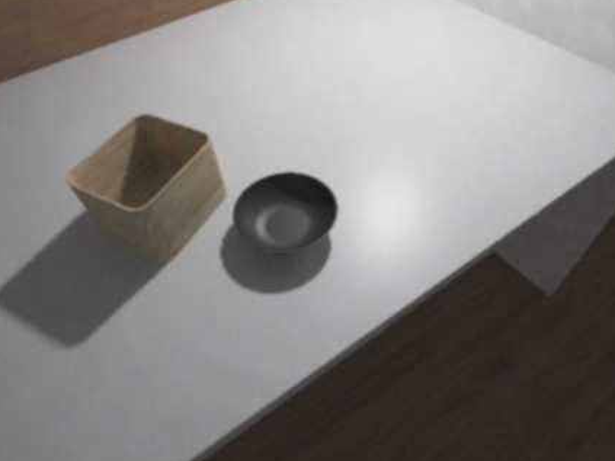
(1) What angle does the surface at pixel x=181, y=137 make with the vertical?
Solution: 0 deg
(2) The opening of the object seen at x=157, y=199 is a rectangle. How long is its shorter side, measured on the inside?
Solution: 6.3 in
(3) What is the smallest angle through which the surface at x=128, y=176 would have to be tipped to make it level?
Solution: 90 deg
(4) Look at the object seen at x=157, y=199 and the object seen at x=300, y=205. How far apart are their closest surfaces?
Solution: 1.9 in
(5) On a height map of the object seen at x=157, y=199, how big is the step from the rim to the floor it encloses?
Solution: 5.1 in
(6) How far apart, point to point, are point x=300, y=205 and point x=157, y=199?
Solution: 9.8 in
